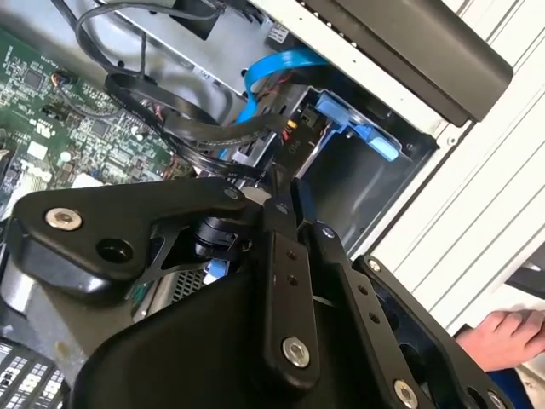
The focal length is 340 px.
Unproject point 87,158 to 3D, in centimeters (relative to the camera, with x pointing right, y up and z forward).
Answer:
(-16.0, 3.9, 29.2)

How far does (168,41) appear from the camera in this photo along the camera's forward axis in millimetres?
195

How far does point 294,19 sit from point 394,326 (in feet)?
0.395

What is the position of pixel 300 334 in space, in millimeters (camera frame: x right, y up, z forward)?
(6, -27, 70)

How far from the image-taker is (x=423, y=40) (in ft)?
0.467

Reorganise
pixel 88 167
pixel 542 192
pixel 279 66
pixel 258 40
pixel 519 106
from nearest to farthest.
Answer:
pixel 279 66 < pixel 258 40 < pixel 88 167 < pixel 519 106 < pixel 542 192

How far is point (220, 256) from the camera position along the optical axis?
0.110 m

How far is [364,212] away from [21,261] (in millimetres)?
169

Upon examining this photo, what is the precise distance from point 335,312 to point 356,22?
4.51 inches

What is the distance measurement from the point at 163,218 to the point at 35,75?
0.261 metres

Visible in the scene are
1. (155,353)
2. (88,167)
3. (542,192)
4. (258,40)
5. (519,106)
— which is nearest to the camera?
(155,353)

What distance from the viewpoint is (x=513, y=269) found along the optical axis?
0.406 metres

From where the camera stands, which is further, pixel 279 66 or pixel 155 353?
pixel 279 66

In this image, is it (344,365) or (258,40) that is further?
(258,40)

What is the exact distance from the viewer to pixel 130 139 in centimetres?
28.9

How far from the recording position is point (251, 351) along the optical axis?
0.221ft

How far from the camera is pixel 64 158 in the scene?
0.289 metres

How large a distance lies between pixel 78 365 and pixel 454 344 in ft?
0.307

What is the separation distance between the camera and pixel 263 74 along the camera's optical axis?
15.4 cm

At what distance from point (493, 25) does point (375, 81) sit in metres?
0.246

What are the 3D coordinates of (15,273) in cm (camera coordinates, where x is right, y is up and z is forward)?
(-5.1, -1.4, 6.7)

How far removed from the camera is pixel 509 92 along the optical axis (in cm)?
32.5

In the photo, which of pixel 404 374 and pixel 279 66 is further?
pixel 279 66
